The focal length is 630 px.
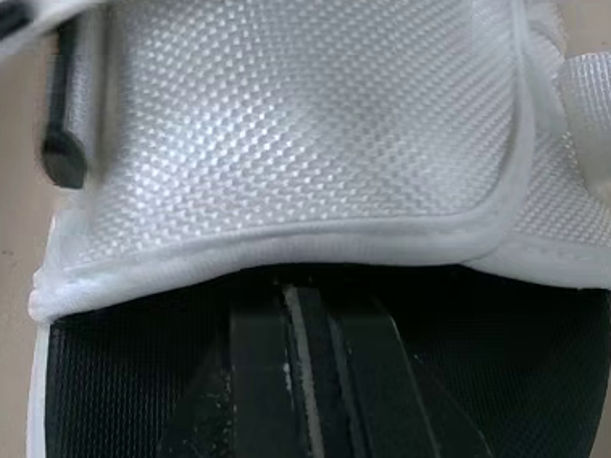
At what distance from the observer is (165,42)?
80 mm

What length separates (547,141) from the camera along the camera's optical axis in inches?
4.20

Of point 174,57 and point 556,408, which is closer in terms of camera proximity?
point 174,57

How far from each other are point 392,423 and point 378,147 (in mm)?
36

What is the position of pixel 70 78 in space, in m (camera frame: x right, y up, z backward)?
(-0.029, 0.019, -0.075)

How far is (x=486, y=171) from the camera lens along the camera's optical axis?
0.299ft

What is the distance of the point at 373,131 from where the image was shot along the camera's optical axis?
83 mm

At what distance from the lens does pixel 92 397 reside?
8.8cm

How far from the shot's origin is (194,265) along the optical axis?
0.076m

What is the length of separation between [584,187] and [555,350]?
0.029m

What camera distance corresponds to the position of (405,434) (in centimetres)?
6.1

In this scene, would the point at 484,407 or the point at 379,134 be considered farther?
the point at 484,407

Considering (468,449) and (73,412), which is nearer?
(468,449)

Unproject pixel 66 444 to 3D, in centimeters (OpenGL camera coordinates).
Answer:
(-3.3, -3.0, -8.4)

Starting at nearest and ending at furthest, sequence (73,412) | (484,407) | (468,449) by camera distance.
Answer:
(468,449)
(73,412)
(484,407)

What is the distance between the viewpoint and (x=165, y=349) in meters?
0.091

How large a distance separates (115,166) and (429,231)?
0.041 m

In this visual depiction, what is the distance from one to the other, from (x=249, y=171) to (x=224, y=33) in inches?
0.74

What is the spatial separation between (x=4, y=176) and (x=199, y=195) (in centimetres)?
7.5

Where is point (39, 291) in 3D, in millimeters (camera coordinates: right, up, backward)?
(-40, -9, -90)

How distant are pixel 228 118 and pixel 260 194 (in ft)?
0.035

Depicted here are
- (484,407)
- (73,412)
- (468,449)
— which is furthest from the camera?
(484,407)

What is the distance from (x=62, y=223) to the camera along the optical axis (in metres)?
0.087
